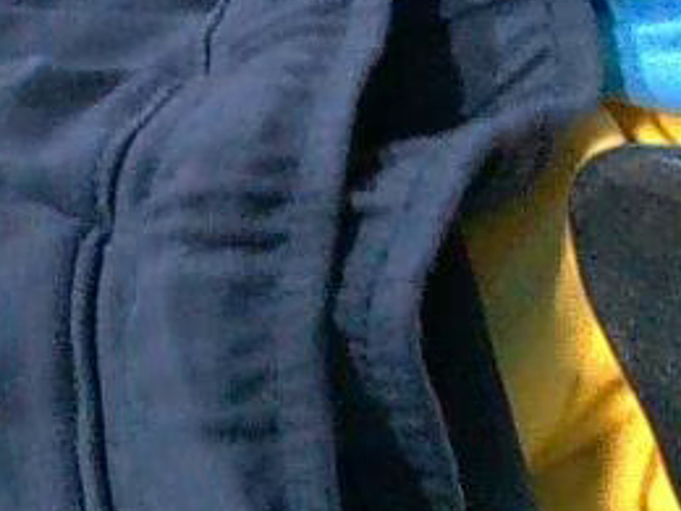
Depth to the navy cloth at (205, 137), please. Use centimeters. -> 18.4 cm
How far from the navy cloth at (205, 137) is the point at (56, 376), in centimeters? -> 4.8 cm
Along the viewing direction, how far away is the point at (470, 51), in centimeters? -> 20.6 cm
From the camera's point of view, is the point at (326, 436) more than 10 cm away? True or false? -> true
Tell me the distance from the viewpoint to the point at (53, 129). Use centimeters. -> 20.7 cm
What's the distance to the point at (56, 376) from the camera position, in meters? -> 0.180 m
